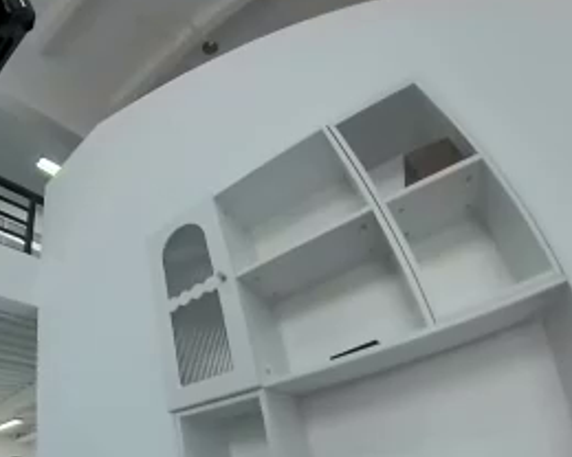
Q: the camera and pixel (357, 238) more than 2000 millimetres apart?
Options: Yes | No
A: No
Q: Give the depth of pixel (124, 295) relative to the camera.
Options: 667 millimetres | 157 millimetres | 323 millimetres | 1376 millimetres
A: 1376 millimetres
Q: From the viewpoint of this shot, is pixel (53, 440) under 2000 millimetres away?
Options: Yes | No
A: Yes
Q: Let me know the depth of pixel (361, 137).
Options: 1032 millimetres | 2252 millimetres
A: 1032 millimetres
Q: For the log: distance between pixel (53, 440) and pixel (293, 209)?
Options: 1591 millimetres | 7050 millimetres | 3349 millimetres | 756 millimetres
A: 1591 millimetres
